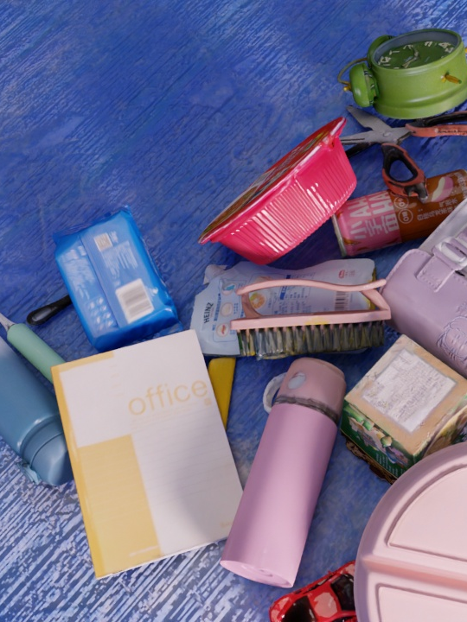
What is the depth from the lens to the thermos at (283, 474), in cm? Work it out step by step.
Edges: (321, 359), (253, 581)
Actual size across the view ≈ 20.9 cm
Apparent size = √((321 − 253)² + (581 − 359)²) = 232 px
Focal length ≈ 790 px
Distance = focal length × actual size / apparent size = 790 × 20.9 / 232 = 71.2 cm
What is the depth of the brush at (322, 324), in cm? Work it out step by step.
Edges: (230, 323), (389, 307)
Actual size across the view ≈ 14.8 cm
Apparent size = √((389 − 230)² + (323 − 307)²) = 160 px
Distance = focal length × actual size / apparent size = 790 × 14.8 / 160 = 73.1 cm
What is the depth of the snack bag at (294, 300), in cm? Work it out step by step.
Edges: (191, 313), (373, 307)
Actual size across the view ≈ 18.5 cm
Apparent size = √((373 − 191)² + (313 − 307)²) = 182 px
Distance = focal length × actual size / apparent size = 790 × 18.5 / 182 = 80.3 cm
